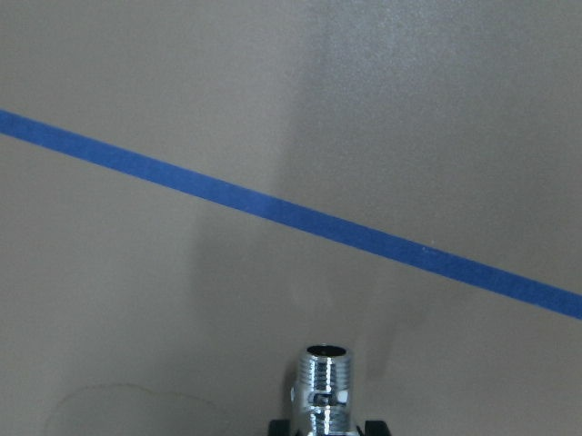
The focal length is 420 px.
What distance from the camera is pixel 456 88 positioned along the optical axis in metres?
0.177

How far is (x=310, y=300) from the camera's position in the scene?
18.1 cm

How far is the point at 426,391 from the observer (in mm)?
181

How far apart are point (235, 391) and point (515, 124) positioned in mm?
165

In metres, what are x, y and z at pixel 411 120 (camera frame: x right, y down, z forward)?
(0.051, -0.041, 0.177)

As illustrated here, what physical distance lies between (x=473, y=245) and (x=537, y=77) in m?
0.075

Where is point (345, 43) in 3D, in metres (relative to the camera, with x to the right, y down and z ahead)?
(0.023, -0.073, 0.177)

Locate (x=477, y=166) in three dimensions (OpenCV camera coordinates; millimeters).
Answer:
(79, -21, 177)

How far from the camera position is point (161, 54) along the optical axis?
17.9cm

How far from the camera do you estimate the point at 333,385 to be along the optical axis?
0.148 meters

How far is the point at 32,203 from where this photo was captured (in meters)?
0.183

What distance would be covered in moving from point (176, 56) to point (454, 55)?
0.117m

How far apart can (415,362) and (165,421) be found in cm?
11.2

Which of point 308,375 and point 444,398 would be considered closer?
point 308,375

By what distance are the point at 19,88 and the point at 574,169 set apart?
0.782 feet

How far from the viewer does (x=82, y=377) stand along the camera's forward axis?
0.186 metres

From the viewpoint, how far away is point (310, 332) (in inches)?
7.15

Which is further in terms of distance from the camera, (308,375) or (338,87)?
(338,87)

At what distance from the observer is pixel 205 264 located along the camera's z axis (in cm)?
18.2

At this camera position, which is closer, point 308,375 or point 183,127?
point 308,375
